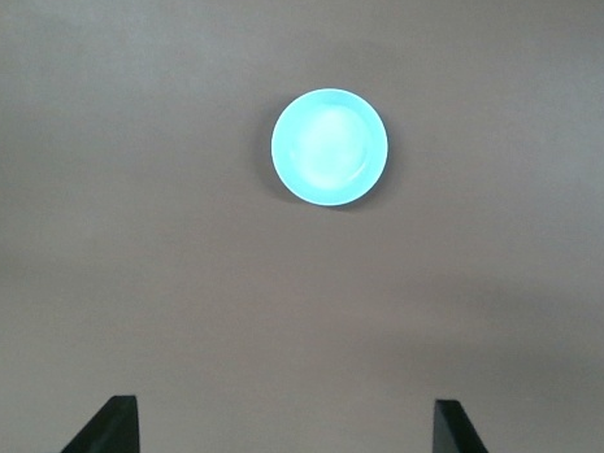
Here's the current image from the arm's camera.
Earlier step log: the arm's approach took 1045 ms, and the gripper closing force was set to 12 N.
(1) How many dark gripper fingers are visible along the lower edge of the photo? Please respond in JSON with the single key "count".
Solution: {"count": 2}
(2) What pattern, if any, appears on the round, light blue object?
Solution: None; it is plain
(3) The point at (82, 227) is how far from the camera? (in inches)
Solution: approximately 23.4 inches
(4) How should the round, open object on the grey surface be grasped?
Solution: Gently, by its rim
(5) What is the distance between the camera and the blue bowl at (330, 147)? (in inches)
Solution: approximately 21.9 inches
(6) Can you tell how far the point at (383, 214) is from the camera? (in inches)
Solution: approximately 22.4 inches
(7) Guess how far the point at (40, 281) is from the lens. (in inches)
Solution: approximately 24.0 inches
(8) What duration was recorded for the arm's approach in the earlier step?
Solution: 1045 ms
